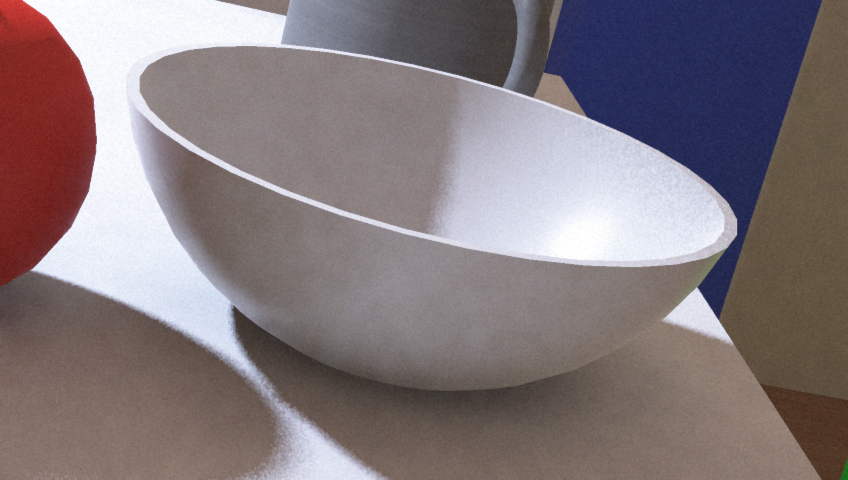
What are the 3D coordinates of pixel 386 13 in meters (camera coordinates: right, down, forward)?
(-0.012, -0.072, 0.534)

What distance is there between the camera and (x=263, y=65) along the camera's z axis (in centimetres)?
43.2

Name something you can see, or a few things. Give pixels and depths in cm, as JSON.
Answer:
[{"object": "bowl", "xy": [421, 182], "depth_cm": 44.7}]

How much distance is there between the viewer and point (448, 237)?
17.36 inches

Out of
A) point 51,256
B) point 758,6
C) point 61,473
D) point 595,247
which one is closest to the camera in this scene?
point 61,473

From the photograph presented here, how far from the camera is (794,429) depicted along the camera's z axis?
292.5cm

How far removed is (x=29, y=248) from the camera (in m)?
0.34

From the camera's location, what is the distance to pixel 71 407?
32.5 cm

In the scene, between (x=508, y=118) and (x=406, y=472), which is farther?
(x=508, y=118)

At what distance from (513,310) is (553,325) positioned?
0.037 ft

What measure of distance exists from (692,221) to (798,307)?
271.9 centimetres

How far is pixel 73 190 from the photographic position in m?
0.34

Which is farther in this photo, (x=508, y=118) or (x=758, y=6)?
(x=758, y=6)

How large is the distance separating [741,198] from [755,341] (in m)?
1.18

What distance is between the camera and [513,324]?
33.5cm

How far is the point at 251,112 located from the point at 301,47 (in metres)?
0.02

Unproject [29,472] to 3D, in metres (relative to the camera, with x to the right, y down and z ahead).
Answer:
(-0.070, 0.041, 0.298)

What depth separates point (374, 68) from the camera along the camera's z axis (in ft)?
1.47
